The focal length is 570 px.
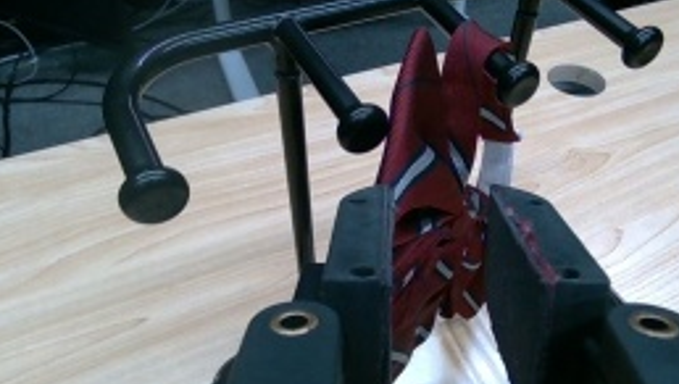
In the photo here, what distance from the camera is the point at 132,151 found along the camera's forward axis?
122mm

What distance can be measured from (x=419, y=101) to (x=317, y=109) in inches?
12.59

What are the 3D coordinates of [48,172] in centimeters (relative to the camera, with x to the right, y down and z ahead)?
(-19.8, -1.3, 40.7)

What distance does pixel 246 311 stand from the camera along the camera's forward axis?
1.043 ft

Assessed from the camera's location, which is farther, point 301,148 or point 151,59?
point 301,148

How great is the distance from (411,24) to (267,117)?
149.0 cm

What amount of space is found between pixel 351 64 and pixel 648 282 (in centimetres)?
141.7

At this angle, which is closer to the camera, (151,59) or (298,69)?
(151,59)

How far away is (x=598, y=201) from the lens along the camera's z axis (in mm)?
369

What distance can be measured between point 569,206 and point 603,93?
0.146 m

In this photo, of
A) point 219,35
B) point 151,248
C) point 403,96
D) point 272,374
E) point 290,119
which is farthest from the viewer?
point 151,248

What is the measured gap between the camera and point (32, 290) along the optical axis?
33.4 cm

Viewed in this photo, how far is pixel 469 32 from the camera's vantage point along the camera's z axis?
6.09 inches

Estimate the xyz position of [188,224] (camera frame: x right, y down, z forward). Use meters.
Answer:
(-0.094, 0.021, 0.367)

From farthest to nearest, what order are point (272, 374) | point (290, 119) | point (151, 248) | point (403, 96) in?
point (151, 248), point (290, 119), point (403, 96), point (272, 374)

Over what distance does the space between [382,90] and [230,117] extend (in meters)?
0.123

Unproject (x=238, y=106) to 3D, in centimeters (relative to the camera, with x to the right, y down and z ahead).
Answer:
(-7.8, -6.7, 45.7)

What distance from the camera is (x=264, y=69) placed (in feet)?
5.363

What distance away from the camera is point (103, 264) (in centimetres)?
34.6

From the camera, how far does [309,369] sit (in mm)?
61

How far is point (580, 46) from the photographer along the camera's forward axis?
20.16 inches

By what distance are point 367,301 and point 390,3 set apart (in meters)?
0.118
